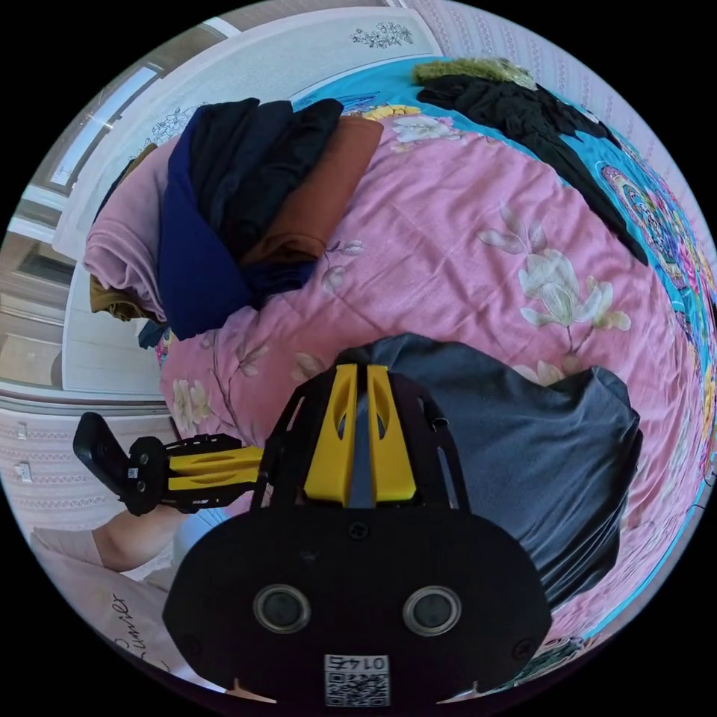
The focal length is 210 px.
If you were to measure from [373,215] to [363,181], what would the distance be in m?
0.067

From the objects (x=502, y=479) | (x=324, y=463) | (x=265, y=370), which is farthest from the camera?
(x=265, y=370)

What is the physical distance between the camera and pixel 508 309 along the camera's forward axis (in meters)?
0.159

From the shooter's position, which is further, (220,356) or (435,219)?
(220,356)

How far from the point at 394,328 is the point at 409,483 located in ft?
0.493

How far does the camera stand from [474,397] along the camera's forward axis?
0.163 metres

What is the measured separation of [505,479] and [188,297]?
0.378 m

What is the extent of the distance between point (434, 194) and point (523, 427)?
25.7cm

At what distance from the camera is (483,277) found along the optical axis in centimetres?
16.5

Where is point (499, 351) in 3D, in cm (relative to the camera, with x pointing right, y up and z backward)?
(12.4, 1.3, -16.2)

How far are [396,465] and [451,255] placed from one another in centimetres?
19.2

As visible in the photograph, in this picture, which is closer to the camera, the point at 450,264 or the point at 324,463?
the point at 324,463

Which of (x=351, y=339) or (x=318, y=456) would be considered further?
(x=351, y=339)

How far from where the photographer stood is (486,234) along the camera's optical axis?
6.38 inches

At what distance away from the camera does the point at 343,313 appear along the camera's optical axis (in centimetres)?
20.9

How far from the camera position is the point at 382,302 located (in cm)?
19.6

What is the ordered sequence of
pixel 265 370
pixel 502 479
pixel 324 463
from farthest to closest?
1. pixel 265 370
2. pixel 502 479
3. pixel 324 463

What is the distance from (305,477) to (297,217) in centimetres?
21.9

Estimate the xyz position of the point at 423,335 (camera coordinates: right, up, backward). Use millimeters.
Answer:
(58, 28, -183)

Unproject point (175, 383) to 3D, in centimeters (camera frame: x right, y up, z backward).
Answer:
(-34.6, -3.2, -30.2)

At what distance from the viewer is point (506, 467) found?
150 mm

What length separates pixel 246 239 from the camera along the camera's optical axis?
17.5cm

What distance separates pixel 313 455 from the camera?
2.72 inches
